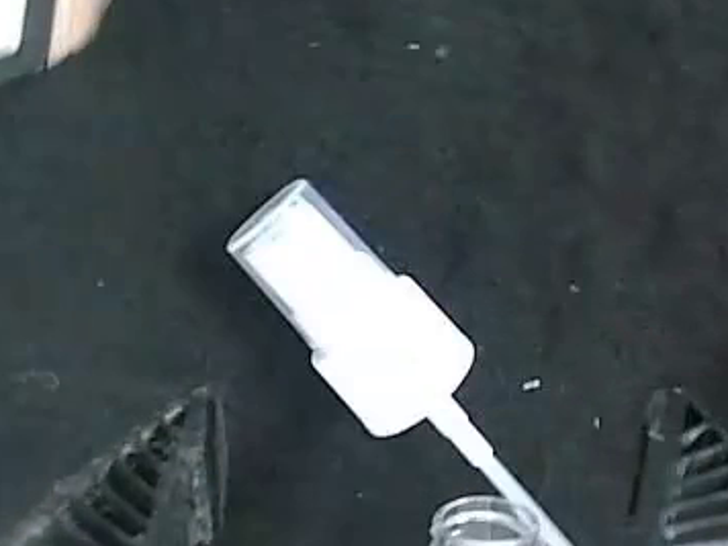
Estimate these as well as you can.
<question>0.3 meters — is the point at <101, 420> closer than that to the camera?
a) No
b) Yes</question>
<answer>b</answer>
<question>At what distance from the camera does the point at <111, 244> appear?
a) 0.432 meters
b) 0.259 meters
c) 0.721 meters
d) 0.156 meters</question>
<answer>d</answer>
<question>The point at <375, 307> from the point at <706, 193>, distance?
a) 0.293 meters
b) 0.071 meters
c) 0.144 meters
d) 0.598 meters</question>
<answer>b</answer>
<question>Range to the point at <706, 193>?
a) 0.034 meters
b) 0.103 meters
c) 0.059 meters
d) 0.180 meters</question>
<answer>d</answer>
<question>What's the depth to the point at <170, 97>?
a) 0.154 meters
b) 0.074 meters
c) 0.036 meters</question>
<answer>a</answer>
<question>Range to the point at <375, 307>?
a) 0.065 meters
b) 0.100 meters
c) 0.153 meters</question>
<answer>c</answer>
<question>Please estimate how far the point at <101, 420> lies from the point at <86, 448>.</question>
<answer>0.006 meters</answer>
<question>Please determine how far apart the point at <170, 97> and the point at <624, 131> are.
a) 0.043 meters
b) 0.082 meters
c) 0.155 meters</question>
<answer>b</answer>
